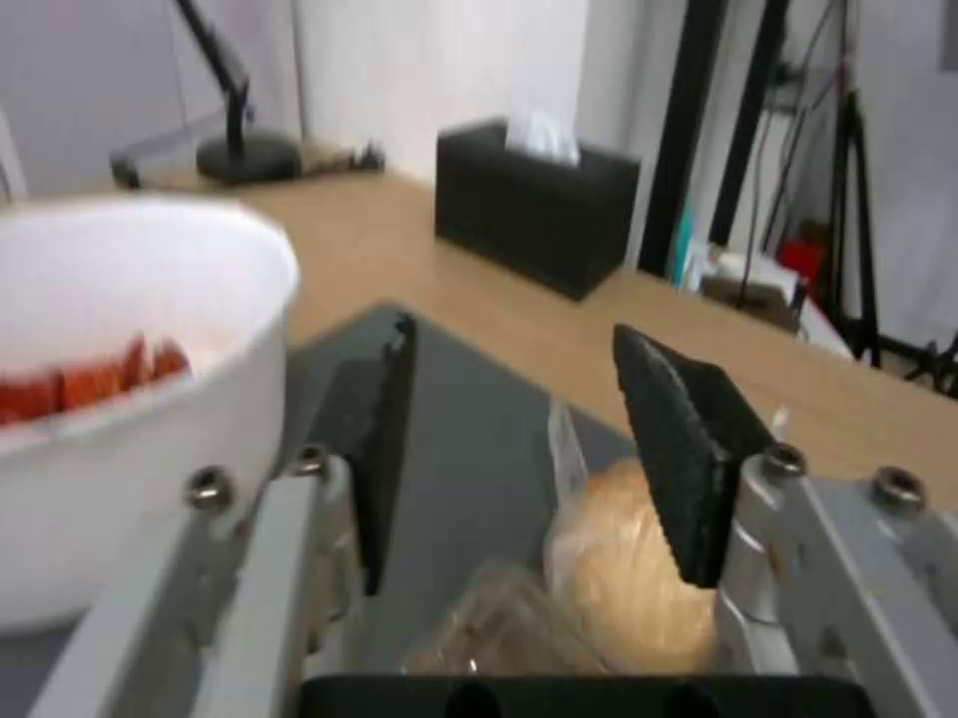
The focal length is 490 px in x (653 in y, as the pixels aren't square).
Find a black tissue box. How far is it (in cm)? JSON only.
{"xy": [550, 220], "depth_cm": 49.9}
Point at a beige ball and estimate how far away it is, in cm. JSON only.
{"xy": [610, 566], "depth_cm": 21.2}
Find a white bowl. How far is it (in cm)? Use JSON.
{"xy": [201, 275], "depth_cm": 34.6}
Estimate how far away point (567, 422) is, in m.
0.315
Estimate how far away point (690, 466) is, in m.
0.095
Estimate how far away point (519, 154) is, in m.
0.514
